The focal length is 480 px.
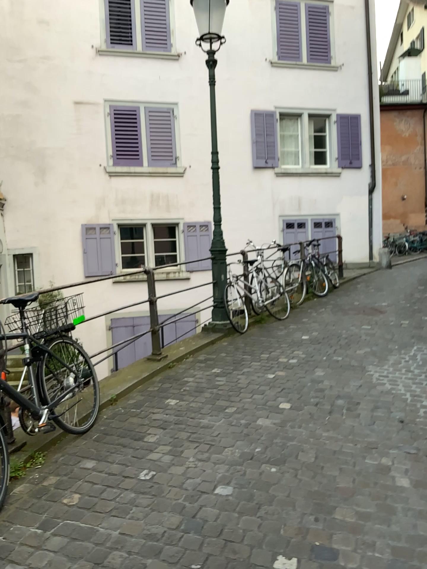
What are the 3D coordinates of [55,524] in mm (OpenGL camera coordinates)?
(-762, -1161, -2289)

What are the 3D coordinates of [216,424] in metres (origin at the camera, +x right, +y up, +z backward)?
(0.01, -1.00, -3.35)

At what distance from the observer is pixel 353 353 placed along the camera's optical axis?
4.83m

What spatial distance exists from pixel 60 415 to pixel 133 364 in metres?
1.44

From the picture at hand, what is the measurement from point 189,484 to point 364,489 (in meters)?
0.93

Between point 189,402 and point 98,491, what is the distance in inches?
51.6

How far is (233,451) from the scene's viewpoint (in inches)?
116

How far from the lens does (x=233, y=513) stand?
91.5 inches

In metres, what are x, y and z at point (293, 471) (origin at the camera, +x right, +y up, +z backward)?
(0.45, -1.07, -2.69)

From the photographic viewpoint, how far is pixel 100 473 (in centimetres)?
272

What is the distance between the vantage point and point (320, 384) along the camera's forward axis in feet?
13.3

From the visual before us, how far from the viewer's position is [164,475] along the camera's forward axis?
2.68 m

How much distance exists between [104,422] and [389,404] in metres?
2.10

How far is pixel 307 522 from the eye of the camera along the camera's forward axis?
7.36 feet

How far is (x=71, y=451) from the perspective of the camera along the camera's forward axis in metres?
2.99

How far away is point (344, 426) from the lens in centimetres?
323
